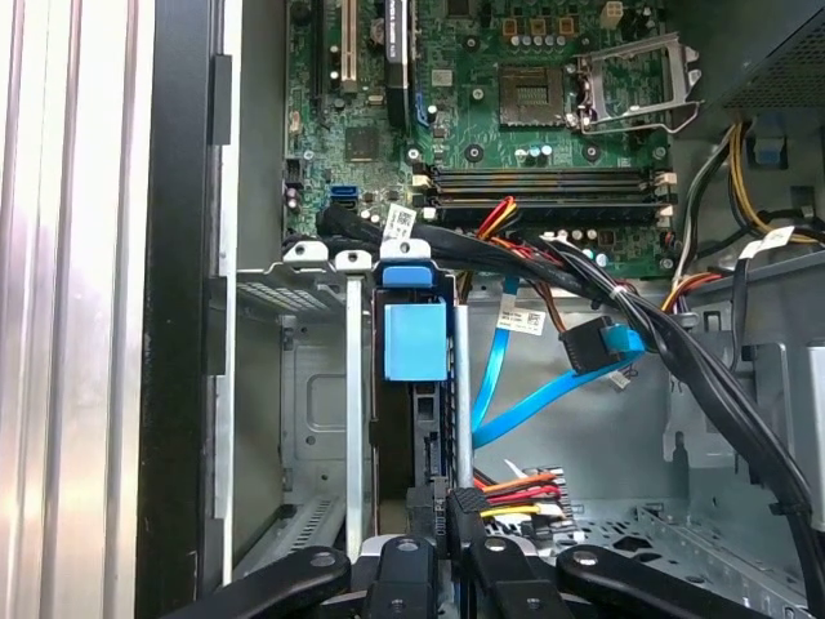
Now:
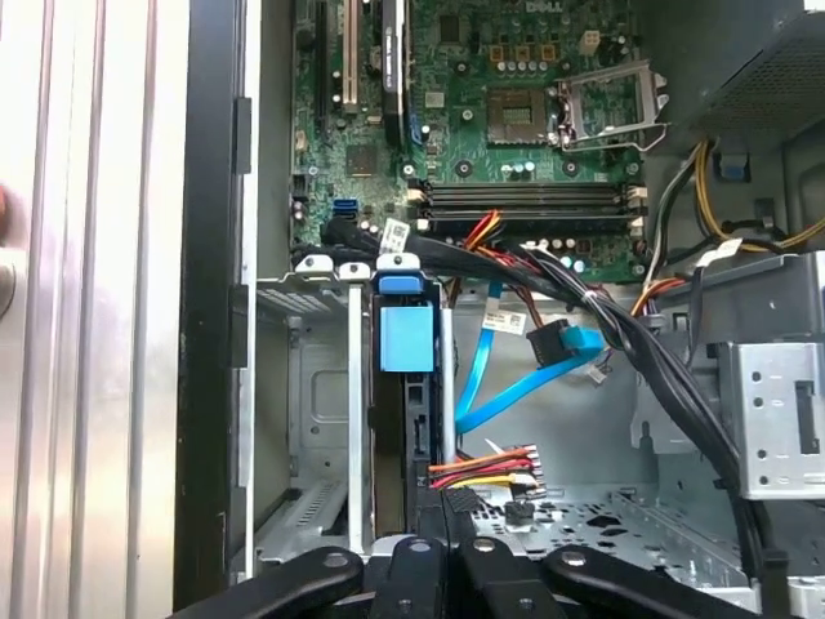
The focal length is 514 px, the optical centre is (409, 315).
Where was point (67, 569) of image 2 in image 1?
[37, 594]
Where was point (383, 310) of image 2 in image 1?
[387, 307]
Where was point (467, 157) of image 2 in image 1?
[477, 141]
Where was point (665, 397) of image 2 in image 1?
[711, 405]
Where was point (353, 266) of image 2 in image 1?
[352, 254]
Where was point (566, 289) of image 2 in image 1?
[592, 284]
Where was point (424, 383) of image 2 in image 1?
[435, 394]
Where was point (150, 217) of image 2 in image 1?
[130, 207]
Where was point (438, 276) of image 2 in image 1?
[449, 269]
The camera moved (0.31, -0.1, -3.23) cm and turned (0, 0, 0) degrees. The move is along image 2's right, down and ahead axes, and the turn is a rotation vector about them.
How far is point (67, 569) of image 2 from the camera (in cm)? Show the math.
Same point in image 1: (37, 594)
Lens distortion: small
Without the rotation = (37, 594) rotated by (0, 0, 0) degrees = (37, 594)
Parallax in x = 37 - 67 = -30 px
Pixels from centre = 37 - 409 = -372 px
Depth = (focal length × move right - pixels from centre × move ahead) / parallax = (514 × 0.31 - (-372) × (-3.23)) / (-30) = (159.34 - 1201.56) / (-30) = -1042.22 / (-30) = 34.7 cm
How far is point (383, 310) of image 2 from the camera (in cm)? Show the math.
Same point in image 1: (387, 307)
Lens distortion: small
Without the rotation = (387, 307) rotated by (0, 0, 0) degrees = (387, 307)
Parallax in x = 387 - 383 = 4 px, too small to triangulate
Estimated depth ≈ 20.7 cm
